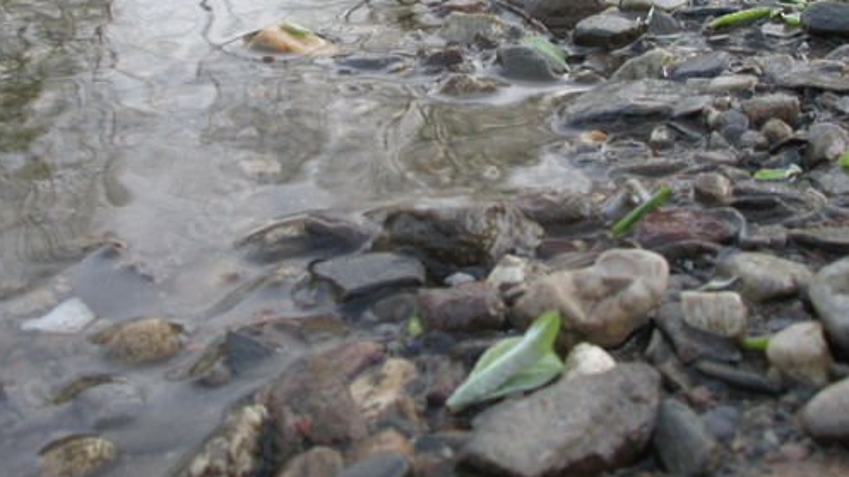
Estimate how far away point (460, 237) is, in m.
0.622
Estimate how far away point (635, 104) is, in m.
0.795
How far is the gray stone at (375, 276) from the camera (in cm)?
60.2
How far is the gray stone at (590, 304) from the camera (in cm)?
54.0
